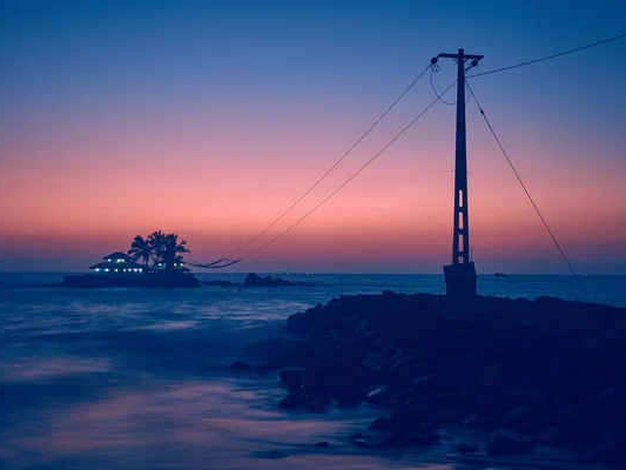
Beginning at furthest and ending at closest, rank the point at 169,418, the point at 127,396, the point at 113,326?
the point at 113,326 → the point at 127,396 → the point at 169,418

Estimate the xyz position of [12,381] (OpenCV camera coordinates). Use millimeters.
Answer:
(-9796, 4768, 20657)

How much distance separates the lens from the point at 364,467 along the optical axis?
1013cm

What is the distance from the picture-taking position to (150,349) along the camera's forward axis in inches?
1205

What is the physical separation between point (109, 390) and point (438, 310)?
10.2 m

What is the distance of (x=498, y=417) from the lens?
11.9 metres

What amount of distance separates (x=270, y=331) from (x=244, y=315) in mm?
14232

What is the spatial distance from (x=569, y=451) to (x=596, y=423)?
692 millimetres

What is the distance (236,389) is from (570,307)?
1066 cm

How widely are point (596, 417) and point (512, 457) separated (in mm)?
1662

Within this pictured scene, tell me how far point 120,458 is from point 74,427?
3.16 meters

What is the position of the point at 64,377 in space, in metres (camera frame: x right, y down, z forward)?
(-8.43, 4.83, 21.50)

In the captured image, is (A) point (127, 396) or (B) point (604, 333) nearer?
(B) point (604, 333)

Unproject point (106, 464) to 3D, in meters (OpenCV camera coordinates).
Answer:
(-3.53, 3.92, 10.86)

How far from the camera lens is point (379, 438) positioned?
11337mm

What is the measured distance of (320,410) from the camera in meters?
14.2

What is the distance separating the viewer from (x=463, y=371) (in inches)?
557

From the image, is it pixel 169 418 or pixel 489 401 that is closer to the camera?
pixel 489 401

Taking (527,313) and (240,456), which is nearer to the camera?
(240,456)

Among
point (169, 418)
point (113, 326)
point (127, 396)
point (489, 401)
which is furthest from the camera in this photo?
point (113, 326)

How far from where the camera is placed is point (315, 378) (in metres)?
16.7

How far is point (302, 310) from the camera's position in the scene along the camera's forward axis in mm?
56460

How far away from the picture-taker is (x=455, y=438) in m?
11.3
